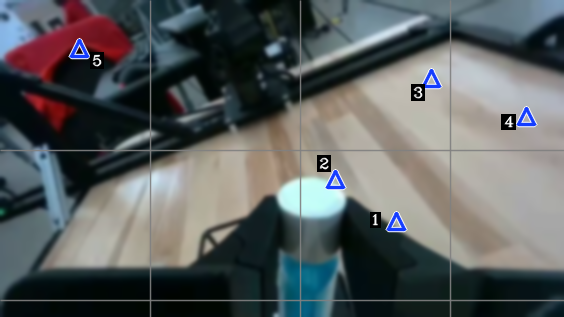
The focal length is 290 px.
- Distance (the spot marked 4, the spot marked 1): 19 cm
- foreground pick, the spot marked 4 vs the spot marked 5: the spot marked 4
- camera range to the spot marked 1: 27 cm
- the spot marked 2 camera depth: 34 cm
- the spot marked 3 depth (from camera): 44 cm
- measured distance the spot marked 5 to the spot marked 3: 146 cm
